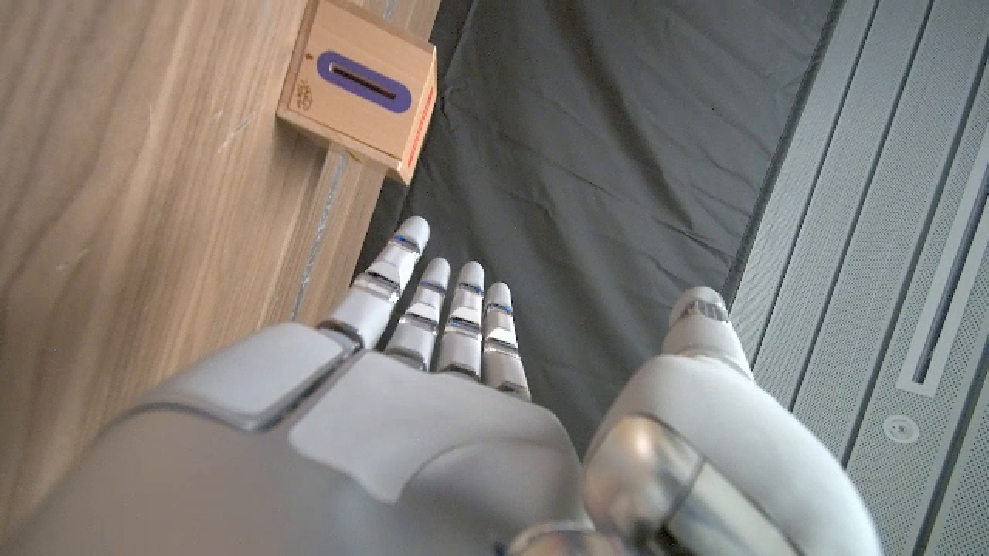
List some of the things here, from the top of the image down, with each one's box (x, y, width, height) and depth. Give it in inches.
- black fabric sheet: [359, 0, 472, 453], 30.0 in
- wooden box: [277, 0, 159, 184], 10.1 in
- gray perforated metal panel: [754, 0, 173, 406], 60.6 in
- gray perforated metal panel: [731, 0, 145, 361], 60.0 in

